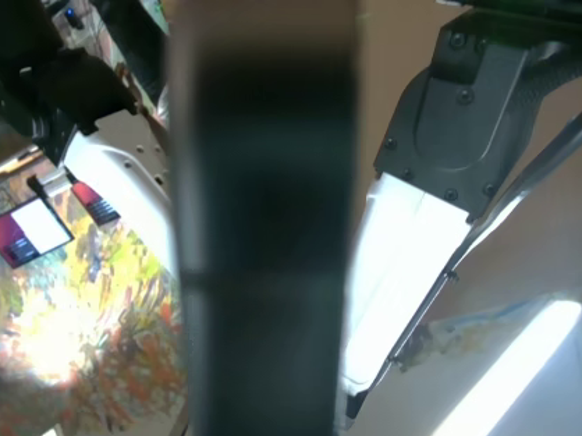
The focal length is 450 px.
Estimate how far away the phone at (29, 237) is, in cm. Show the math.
Actual size ≈ 25.8 cm
Opposite edges: (15, 207), (38, 255)
Size in pixels = sqrt((38 - 15)^2 + (255 - 207)^2) = 53 px
Depth = focal length * actual size / size in pixels = 450 * 25.8 / 53 = 219.1 cm
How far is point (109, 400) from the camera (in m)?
3.270
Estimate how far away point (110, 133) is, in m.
0.347
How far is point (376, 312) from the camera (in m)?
0.278
